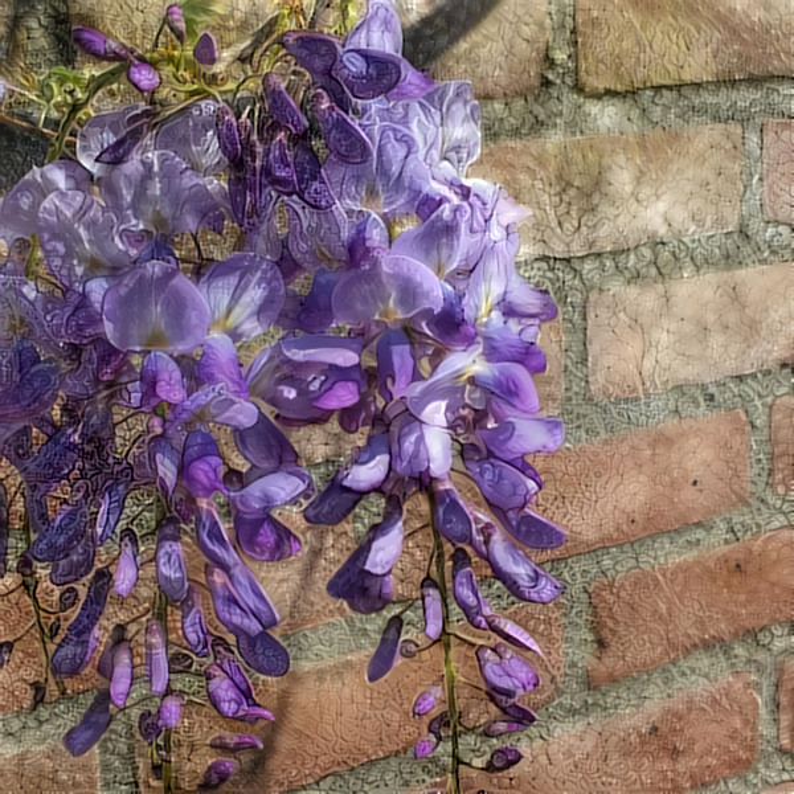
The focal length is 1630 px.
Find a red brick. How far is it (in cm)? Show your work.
Location: (642, 748)
Opposite edges: (422, 790), (756, 719)
Size in pixels = √((756 - 422)² + (790 - 719)²) = 341 px
Physical size ≈ 19.5 cm
Distance from the camera = focal length × physical size / size in pixels = 1630 × 19.5 / 341 = 93.2 cm
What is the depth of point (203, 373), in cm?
62.4
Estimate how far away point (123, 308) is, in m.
0.620
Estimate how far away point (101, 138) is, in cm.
65.4
